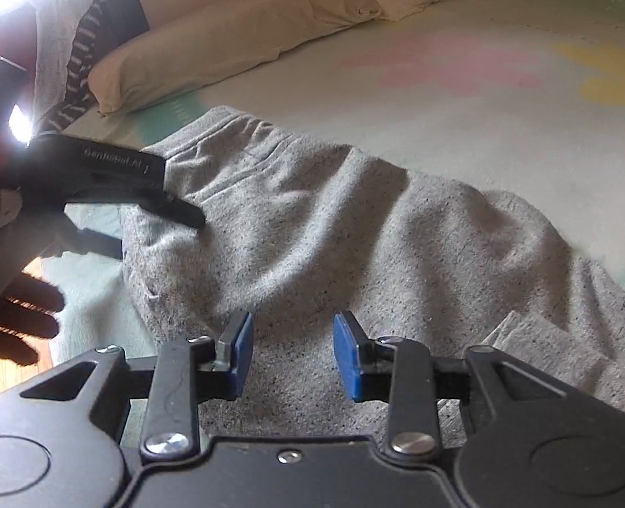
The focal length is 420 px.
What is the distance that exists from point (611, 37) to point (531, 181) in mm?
496

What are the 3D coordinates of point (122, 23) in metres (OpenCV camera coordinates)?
(-0.398, -0.483, 0.716)

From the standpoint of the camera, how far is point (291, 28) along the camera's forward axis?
648 millimetres

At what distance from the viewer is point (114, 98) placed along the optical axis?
0.550 m

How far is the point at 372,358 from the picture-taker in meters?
0.102

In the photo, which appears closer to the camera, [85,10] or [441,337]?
[441,337]

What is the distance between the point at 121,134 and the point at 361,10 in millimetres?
493

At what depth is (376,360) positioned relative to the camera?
0.334 feet

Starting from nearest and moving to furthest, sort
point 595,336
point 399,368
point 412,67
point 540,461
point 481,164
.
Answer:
point 540,461 < point 399,368 < point 595,336 < point 481,164 < point 412,67

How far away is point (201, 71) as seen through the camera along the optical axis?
594 millimetres

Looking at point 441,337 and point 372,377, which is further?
point 441,337

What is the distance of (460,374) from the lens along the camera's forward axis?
8.8 centimetres

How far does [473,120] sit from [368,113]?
0.113 m

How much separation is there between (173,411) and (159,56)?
63.1 centimetres

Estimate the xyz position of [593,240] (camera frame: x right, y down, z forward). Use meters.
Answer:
(0.192, -0.007, 0.238)

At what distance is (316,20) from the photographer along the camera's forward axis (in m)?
0.666

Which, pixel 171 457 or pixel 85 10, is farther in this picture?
pixel 85 10

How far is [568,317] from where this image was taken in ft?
0.612

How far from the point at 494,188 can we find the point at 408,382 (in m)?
0.262

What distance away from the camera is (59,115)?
2.042 ft

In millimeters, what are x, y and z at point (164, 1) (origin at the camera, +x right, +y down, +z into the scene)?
(-321, -548, 748)

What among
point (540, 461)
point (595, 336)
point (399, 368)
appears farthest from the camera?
point (595, 336)

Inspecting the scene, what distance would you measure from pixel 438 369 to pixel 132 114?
626 mm
